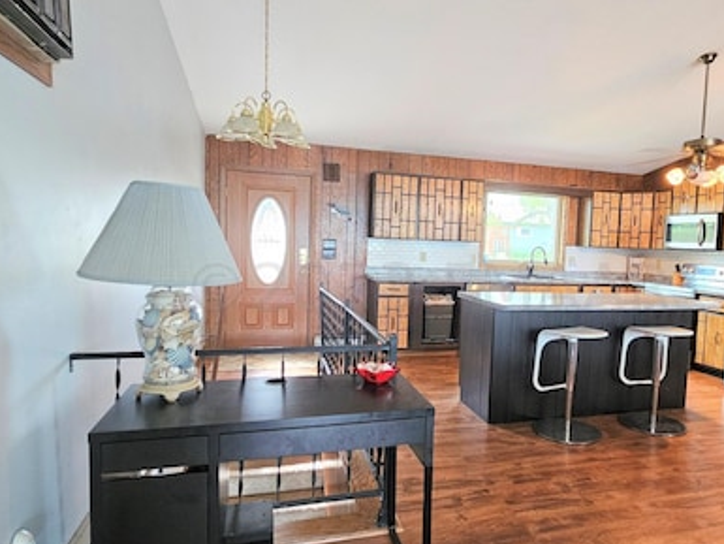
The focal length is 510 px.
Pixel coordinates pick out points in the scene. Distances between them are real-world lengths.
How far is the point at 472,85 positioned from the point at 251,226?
3.03 m

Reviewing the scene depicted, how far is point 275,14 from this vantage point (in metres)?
3.50

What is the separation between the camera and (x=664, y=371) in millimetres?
3536

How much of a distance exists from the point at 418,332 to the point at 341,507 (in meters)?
3.40

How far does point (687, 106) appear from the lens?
4566 millimetres

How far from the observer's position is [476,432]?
11.1 feet

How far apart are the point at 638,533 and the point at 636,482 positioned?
1.77 ft

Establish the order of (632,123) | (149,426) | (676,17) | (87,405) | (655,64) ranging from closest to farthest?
(149,426) < (87,405) < (676,17) < (655,64) < (632,123)

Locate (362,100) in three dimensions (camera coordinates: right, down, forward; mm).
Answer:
(45, -1600, 4842)

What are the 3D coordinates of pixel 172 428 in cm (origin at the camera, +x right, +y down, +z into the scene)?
(-53, 45, 153)

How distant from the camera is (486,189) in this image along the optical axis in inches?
256

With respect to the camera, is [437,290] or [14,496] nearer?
[14,496]

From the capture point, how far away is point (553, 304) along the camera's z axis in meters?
3.56

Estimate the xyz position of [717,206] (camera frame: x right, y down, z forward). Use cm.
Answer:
(399, -74, 517)

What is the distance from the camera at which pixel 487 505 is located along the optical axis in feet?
7.92

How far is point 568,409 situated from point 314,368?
2.66 metres

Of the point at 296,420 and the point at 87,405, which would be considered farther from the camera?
the point at 87,405

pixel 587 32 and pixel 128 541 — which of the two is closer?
pixel 128 541

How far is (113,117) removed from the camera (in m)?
2.60

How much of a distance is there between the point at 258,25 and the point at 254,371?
3.02m

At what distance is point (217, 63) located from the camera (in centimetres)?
435

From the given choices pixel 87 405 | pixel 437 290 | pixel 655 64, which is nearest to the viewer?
pixel 87 405

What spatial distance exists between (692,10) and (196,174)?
14.7 ft
